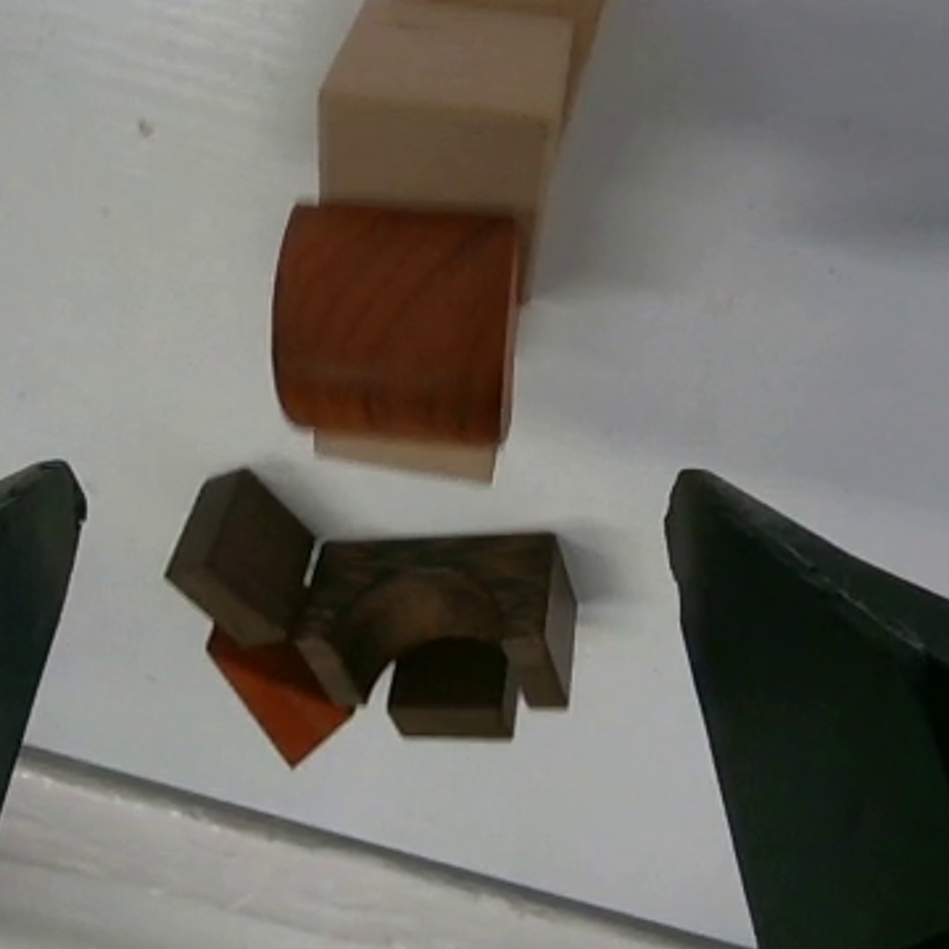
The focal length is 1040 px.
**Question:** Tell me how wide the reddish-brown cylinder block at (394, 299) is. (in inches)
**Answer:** 1.2 in

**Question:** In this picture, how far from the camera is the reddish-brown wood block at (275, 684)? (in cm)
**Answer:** 25.6 cm

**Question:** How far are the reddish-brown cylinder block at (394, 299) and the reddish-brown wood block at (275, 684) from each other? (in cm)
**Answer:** 15.8 cm

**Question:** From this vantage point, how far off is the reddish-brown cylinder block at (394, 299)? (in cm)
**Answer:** 12.8 cm

